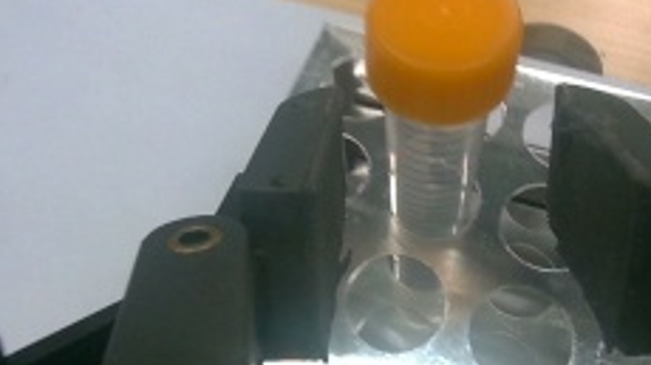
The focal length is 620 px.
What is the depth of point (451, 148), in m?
0.082
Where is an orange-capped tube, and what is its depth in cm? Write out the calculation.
Pixel: (442, 15)
Edge pixels: (380, 100), (502, 100)
Span in the image = 502 - 380 = 122 px
Actual span ≈ 1.7 cm
Depth = focal length * actual span / span in the image = 620 * 1.7 / 122 = 8.6 cm
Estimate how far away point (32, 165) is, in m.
0.215
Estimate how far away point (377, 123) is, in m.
0.130
